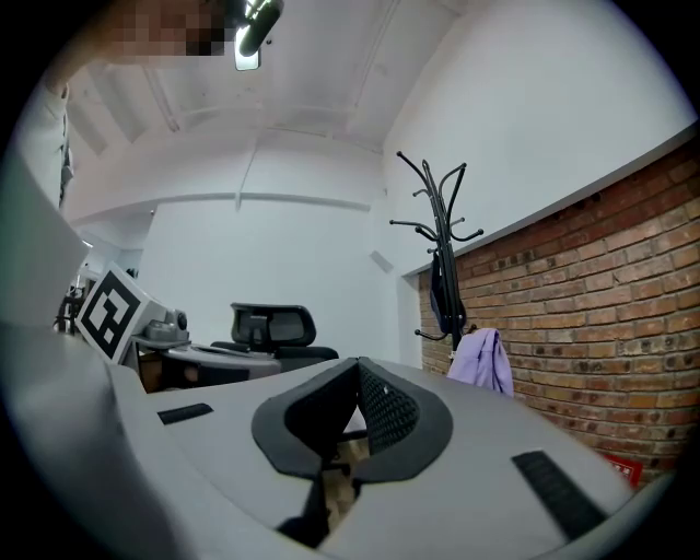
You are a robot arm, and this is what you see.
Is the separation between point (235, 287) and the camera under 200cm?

Yep

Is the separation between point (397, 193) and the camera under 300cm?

Yep

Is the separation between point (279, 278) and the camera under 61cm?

Nope

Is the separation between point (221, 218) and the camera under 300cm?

Yep

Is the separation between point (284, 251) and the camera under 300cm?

Yep

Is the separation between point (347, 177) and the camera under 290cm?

Yep

